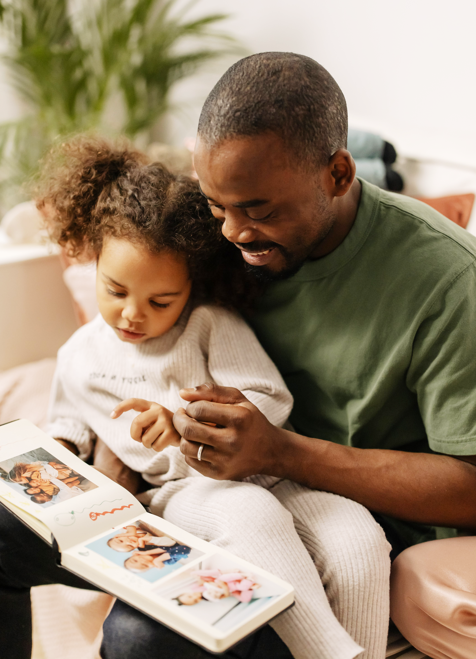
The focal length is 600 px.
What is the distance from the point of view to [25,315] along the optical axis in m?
1.77

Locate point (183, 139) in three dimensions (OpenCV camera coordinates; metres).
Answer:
(-0.27, -0.94, 2.97)

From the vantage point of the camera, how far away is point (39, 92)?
256cm

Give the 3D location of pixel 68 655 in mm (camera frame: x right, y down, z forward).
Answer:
(-326, 626, 1155)

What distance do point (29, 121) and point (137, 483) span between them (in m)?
2.00

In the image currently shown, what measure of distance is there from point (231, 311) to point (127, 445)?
31 centimetres

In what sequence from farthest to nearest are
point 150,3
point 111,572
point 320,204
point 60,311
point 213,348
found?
1. point 150,3
2. point 60,311
3. point 213,348
4. point 320,204
5. point 111,572

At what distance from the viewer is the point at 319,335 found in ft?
3.44

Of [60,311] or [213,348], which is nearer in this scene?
[213,348]

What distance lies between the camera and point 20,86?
111 inches

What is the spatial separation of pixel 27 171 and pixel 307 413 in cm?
208

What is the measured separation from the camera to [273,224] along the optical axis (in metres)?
0.88

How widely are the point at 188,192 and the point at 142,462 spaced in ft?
1.59

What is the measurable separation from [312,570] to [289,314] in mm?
449

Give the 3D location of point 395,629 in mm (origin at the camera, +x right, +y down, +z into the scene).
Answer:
(248, 472, 947)

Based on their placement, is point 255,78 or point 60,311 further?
point 60,311

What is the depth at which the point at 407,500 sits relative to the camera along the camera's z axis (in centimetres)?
93

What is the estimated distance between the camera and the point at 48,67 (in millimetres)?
2484

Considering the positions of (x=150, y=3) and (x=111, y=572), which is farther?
(x=150, y=3)

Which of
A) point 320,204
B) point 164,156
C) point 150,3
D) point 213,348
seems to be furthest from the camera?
point 150,3

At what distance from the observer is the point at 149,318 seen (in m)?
1.05

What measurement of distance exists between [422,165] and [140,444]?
1.11 metres

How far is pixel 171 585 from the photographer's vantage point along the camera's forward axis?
700 millimetres
